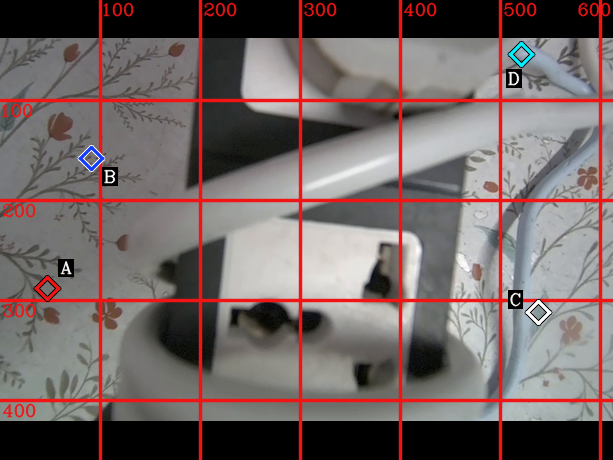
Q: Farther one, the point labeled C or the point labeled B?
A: the point labeled C
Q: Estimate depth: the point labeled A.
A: 16.2 cm
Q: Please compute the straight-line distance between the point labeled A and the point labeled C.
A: 27.9 cm
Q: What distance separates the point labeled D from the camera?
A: 17.9 cm
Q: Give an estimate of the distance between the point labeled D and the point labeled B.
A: 25.5 cm
